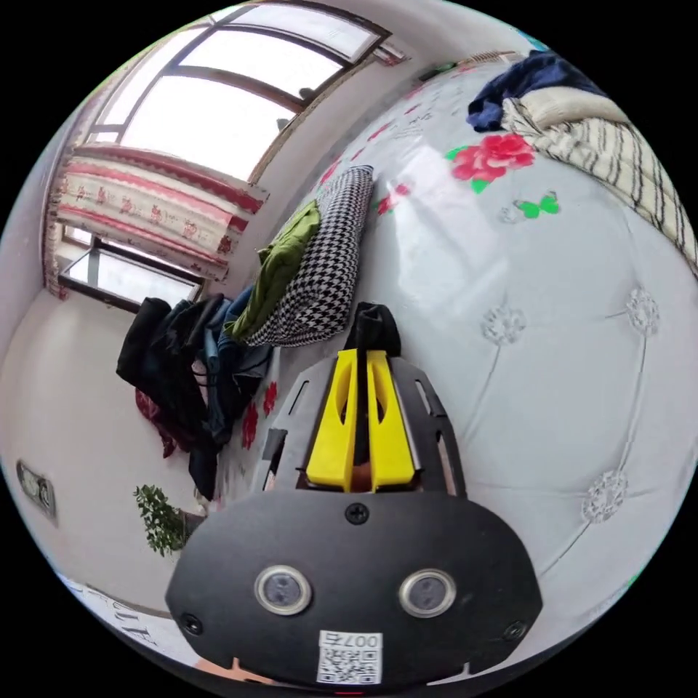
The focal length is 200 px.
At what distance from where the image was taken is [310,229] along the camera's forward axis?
314mm

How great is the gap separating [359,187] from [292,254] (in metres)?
0.28

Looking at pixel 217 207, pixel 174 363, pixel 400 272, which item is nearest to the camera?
pixel 400 272

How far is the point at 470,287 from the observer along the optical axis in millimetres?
201

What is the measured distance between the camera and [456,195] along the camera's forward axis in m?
0.24

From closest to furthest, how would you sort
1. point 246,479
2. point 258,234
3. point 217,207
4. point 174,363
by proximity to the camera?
point 174,363 → point 246,479 → point 217,207 → point 258,234

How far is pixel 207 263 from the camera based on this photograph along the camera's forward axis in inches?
64.24

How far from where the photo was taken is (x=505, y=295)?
0.545 ft

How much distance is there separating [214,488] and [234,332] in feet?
4.06

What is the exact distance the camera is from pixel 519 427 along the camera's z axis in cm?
12.9

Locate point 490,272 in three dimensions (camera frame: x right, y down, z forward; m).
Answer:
(0.155, -0.091, 0.184)

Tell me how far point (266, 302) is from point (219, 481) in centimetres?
118.0

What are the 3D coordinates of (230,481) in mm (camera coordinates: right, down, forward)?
(-534, 566, 717)

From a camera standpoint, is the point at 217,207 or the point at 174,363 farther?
the point at 217,207

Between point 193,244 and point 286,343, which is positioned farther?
point 193,244

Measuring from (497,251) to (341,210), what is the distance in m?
0.30

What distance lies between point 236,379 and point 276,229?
1.57m

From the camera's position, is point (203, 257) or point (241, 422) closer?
point (241, 422)

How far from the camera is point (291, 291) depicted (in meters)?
0.32

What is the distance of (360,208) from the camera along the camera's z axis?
379mm

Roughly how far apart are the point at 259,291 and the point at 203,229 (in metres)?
1.90

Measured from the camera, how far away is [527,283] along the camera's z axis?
149 mm

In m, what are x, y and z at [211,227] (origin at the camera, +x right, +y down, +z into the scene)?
(-1.295, -1.179, 1.418)
